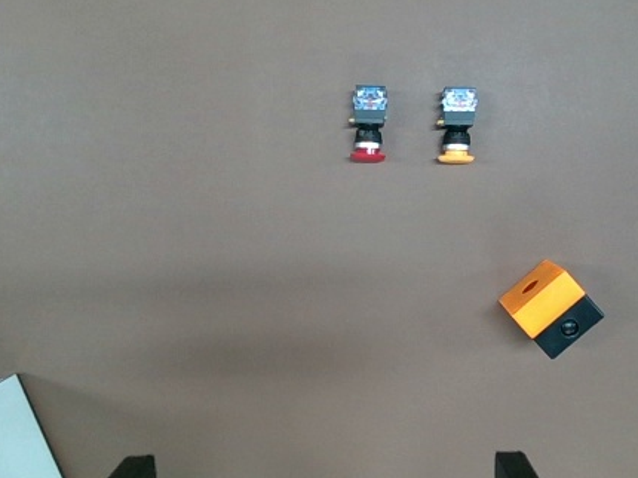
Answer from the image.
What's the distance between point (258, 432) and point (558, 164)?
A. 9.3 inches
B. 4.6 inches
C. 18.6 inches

C. 18.6 inches

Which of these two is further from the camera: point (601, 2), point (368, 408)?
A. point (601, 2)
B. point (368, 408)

B. point (368, 408)

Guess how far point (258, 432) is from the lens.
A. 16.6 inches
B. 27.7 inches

B. 27.7 inches

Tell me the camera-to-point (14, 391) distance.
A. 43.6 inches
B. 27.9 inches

B. 27.9 inches

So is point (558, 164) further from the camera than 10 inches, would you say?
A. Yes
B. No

A. Yes

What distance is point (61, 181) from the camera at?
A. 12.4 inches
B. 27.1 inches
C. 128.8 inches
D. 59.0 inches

B. 27.1 inches

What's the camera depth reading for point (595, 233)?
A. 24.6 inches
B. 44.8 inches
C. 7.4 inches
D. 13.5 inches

A. 24.6 inches

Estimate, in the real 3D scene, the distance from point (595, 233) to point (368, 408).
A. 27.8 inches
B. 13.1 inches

B. 13.1 inches

